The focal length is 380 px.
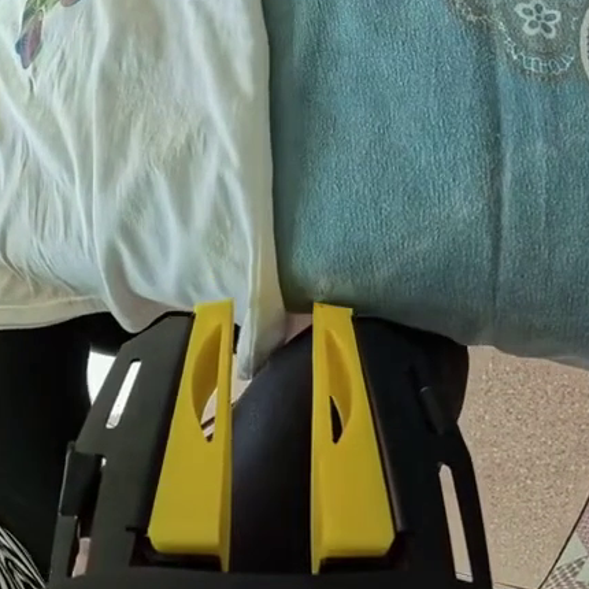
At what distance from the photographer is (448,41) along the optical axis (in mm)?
116

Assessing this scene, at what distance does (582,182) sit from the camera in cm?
10.2

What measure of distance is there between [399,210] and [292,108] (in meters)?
0.063

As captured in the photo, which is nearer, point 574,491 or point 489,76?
point 489,76

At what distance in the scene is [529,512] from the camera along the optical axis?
596mm

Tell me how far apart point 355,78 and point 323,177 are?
4.2 centimetres

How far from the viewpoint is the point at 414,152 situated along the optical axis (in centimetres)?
12.9

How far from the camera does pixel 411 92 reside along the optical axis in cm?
12.6

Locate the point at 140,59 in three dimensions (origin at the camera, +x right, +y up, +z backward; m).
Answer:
(-0.087, 0.137, -0.187)

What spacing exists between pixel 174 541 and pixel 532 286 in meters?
0.128

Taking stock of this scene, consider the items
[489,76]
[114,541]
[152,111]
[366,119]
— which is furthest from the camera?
[152,111]

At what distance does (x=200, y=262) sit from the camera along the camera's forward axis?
0.183 m

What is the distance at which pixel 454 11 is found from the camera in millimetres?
112

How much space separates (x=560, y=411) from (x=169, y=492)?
0.702 meters

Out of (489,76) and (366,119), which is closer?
(489,76)

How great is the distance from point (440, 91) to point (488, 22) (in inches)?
1.34

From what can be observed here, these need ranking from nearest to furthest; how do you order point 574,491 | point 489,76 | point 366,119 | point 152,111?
point 489,76 < point 366,119 < point 152,111 < point 574,491

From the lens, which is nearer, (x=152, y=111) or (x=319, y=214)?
(x=319, y=214)

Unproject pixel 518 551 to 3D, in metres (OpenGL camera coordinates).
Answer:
(0.485, -0.531, -0.615)

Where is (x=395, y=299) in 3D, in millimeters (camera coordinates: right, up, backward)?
(39, -2, -146)

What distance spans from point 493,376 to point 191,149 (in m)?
0.621

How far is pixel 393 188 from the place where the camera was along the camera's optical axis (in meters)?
0.135

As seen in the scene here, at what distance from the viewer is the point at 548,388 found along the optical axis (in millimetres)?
555
